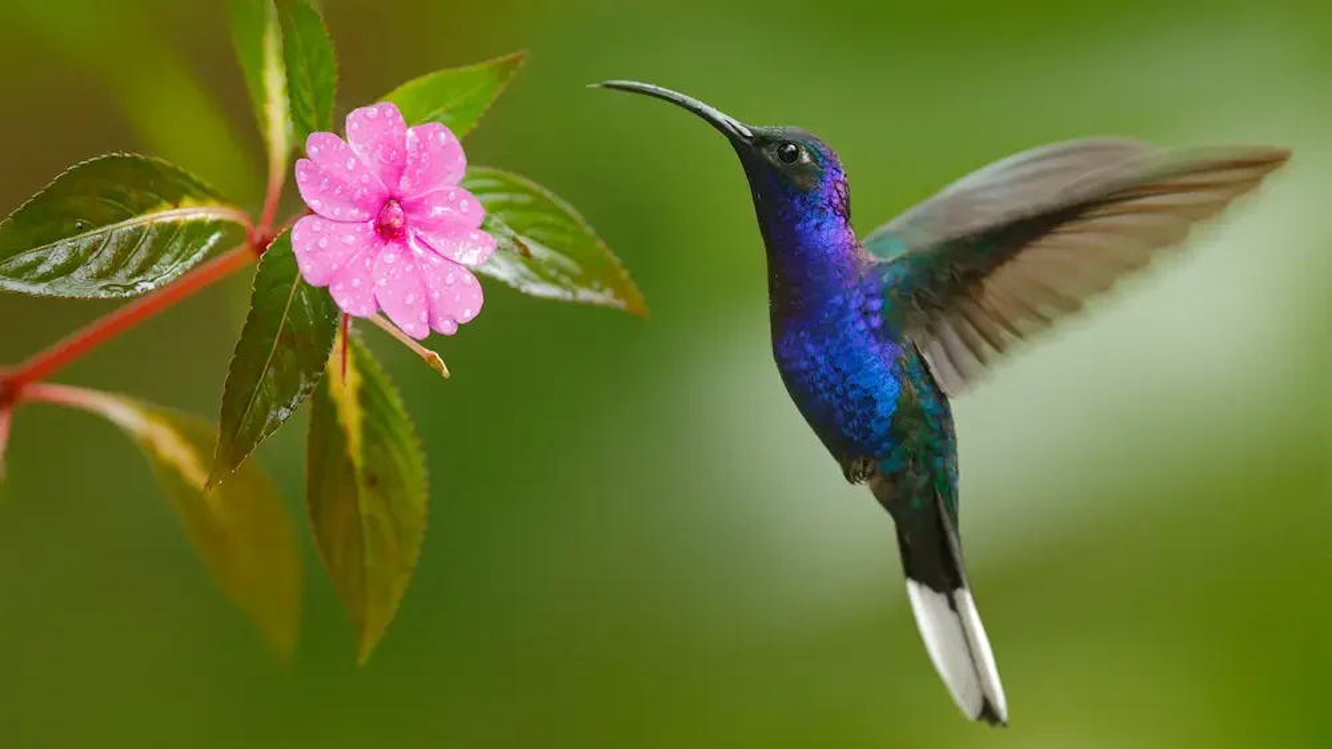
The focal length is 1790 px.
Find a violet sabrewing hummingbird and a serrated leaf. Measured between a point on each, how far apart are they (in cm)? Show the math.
Violet sabrewing hummingbird: pixel (950, 316), depth ~ 34.2 cm
Serrated leaf: pixel (364, 489), depth ~ 35.1 cm
Difference across the image ~ 11.9 cm
Depth difference = 35.1 - 34.2 = 0.9 cm
Distance = sqrt(difference across the image**2 + depth difference**2) = sqrt(11.9**2 + 0.9**2) = 11.9 cm
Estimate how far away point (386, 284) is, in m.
0.28
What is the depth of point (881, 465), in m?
0.35
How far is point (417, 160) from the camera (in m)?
0.29
